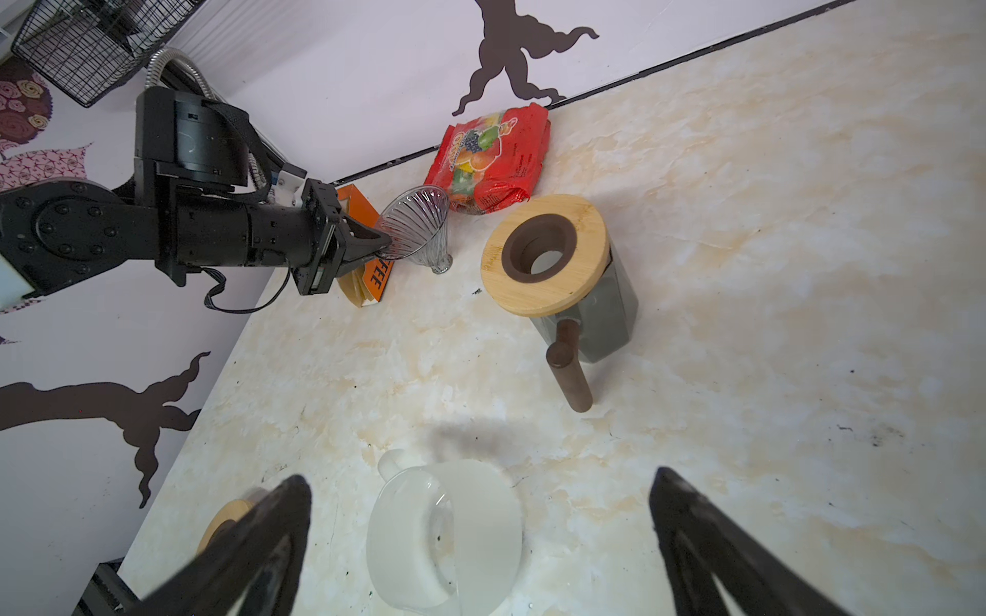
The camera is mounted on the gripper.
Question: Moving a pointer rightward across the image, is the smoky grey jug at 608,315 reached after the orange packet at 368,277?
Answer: Yes.

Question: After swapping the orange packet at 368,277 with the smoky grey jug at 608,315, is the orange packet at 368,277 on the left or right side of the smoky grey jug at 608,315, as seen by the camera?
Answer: Right.

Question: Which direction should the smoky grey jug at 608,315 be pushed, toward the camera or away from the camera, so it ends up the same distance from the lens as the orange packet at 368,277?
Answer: Away from the camera.

